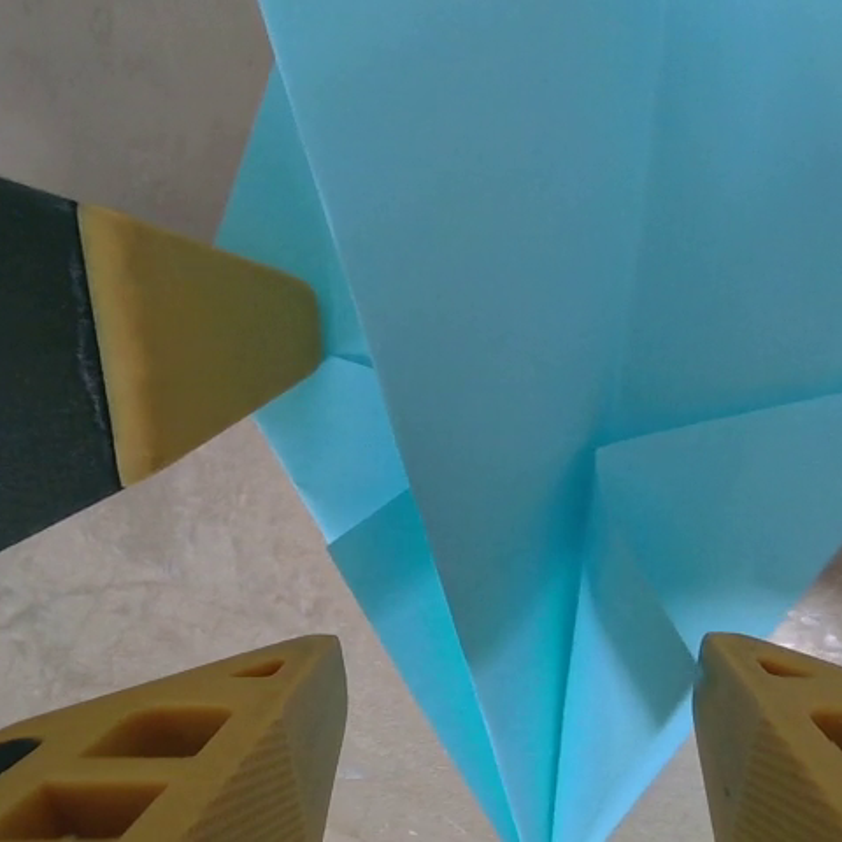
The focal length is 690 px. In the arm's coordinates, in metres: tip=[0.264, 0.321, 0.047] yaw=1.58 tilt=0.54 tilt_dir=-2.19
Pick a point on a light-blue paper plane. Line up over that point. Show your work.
Light-blue paper plane: at (628, 249)
Spot straight below the gripper: (592, 591)
Gap right in the picture ≈ 0.005 m
Gap up in the picture ≈ 0.057 m
Picture right, in the arm's axes = (cos(yaw), sin(yaw)) = (cos(1.58), sin(1.58)) = (-0.009, 1.000)
Picture up, in the arm's axes = (-sin(yaw), cos(yaw)) = (-1.000, -0.009)
Move = gap right × picture right + gap up × picture up = 0.005 × (-0.009, 1.000) + 0.057 × (-1.000, -0.009) = (-0.057, 0.004) m
New position = tip + move = (0.264, 0.321) + (-0.057, 0.004) = (0.207, 0.325) m
Length of the move = √((-0.057)² + 0.004²) = 0.057 m
Lined up before moving (within 0.02 m)? 0.057 ≥ 0.02, so no
